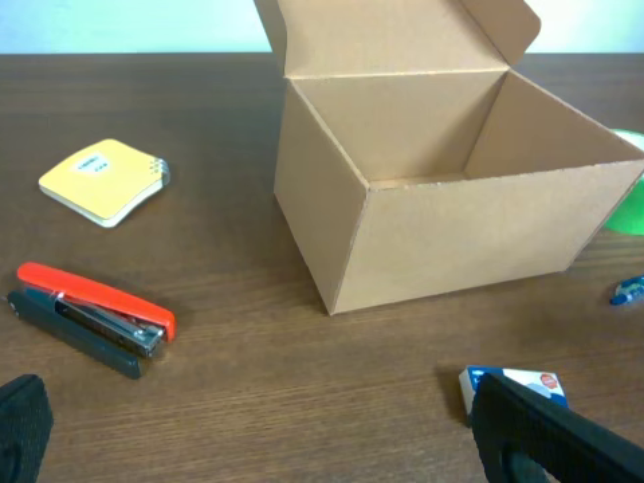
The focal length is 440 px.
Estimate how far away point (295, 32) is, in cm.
33.5
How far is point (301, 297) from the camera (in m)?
0.293
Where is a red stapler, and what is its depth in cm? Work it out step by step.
Location: (114, 326)
Edge pixels: (74, 347), (105, 284)
Span in pixels = sqrt((105 - 74)^2 + (347 - 284)^2) = 70 px
Actual span: about 3.9 cm
Depth = focal length * actual span / span in pixels = 440 * 3.9 / 70 = 24.5 cm
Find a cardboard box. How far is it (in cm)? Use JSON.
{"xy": [446, 205], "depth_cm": 23.9}
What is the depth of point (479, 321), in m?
0.290
